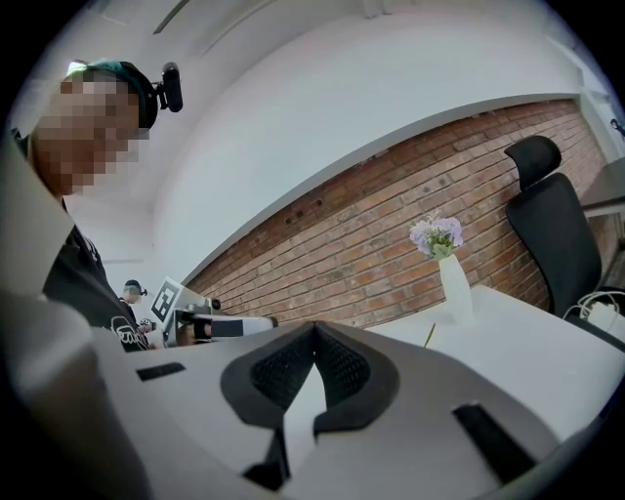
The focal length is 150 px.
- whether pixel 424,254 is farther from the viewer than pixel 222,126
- no
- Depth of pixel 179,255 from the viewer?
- Maybe 114.7 centimeters.
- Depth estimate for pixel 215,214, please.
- The camera is 84.4 centimeters from pixel 215,214.
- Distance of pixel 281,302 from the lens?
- About 79.9 centimeters from the camera.
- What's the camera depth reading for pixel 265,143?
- That's 67.3 centimeters.
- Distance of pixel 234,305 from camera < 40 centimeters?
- no
